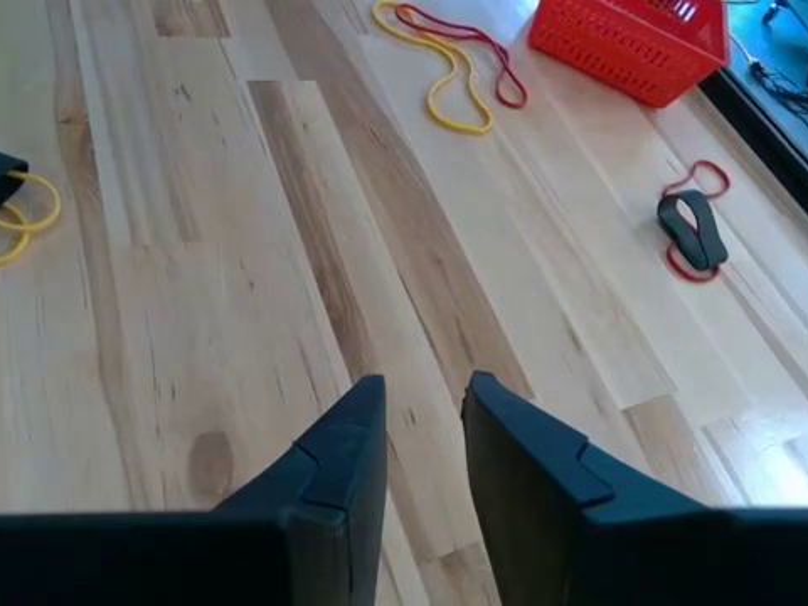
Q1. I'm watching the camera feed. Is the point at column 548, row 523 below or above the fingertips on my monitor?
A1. Below.

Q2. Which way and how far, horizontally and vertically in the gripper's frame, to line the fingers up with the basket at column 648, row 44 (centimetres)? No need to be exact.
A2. Right 19 centimeters and up 9 centimeters.

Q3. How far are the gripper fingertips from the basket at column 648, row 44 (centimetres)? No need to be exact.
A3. 40 centimeters.

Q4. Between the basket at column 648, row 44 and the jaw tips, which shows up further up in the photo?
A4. The basket at column 648, row 44.

